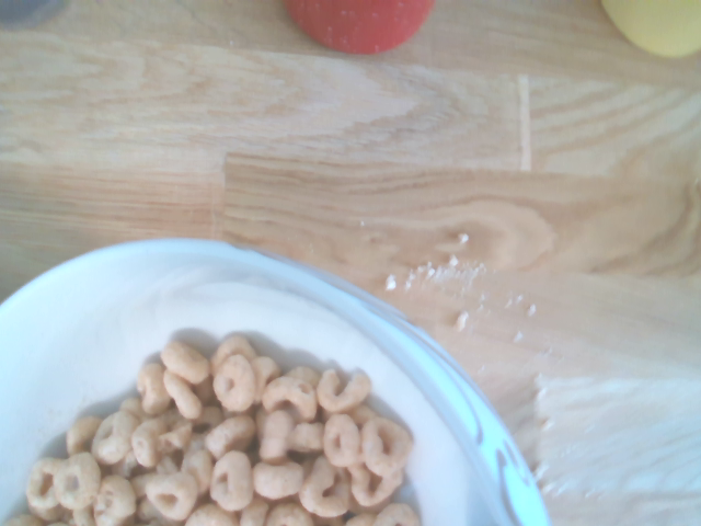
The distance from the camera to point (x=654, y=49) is 34.6 centimetres.
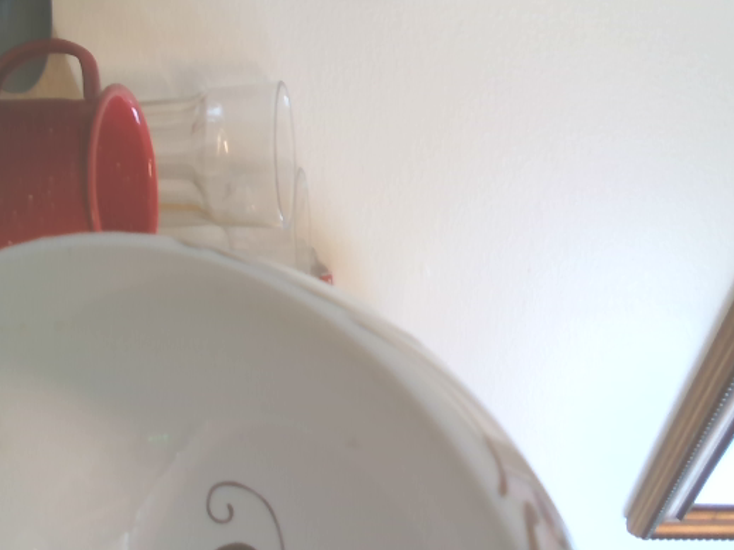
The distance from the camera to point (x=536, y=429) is 80.0 centimetres.
